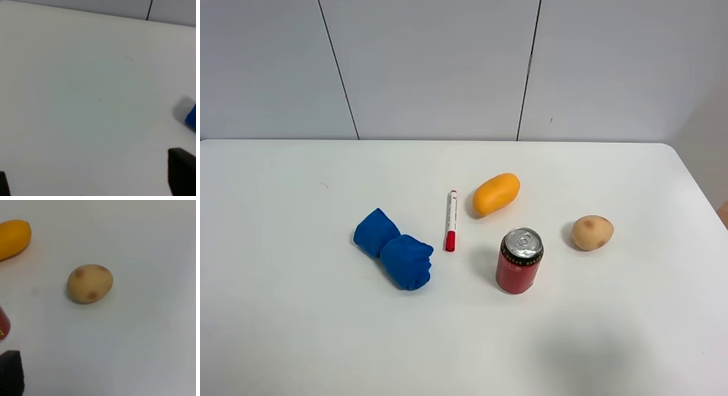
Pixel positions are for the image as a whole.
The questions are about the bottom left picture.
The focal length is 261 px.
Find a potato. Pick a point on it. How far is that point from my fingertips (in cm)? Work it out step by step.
Where the fingertips would meet: at (124, 368), depth: about 12.0 cm
Potato: at (90, 283), depth: about 40.9 cm
Forward = object depth - fingertip depth = 40.9 - 12.0 = 28.9 cm
Right of the fingertips: about -4.7 cm
Down from the fingertips: about -6.0 cm
Total distance = sqrt(forward^2 + right^2 + down^2) = sqrt(28.9^2 + (-4.7)^2 + (-6.0)^2) = 29.9 cm
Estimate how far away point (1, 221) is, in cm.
56.7
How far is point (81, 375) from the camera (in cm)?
37.8
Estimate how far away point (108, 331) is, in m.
0.419
